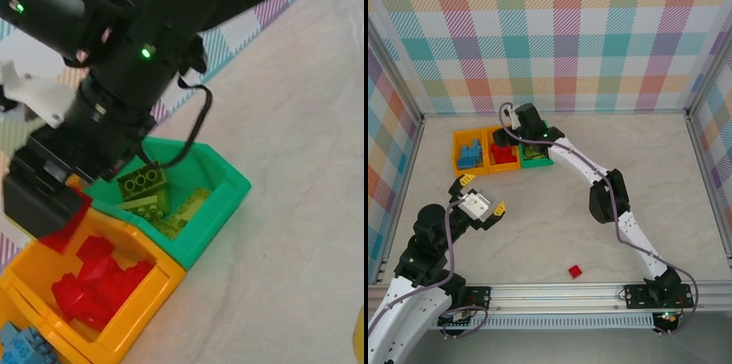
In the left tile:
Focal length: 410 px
Q1. remaining TCP advance to the glossy green bin @ column 221, row 187?
(a) 10cm (b) 6cm (c) 18cm (d) 32cm
A1. d

Q2. Relative to the hand, does the glossy green bin @ column 221, row 187 fall on the left or right?
(a) right (b) left
A2. a

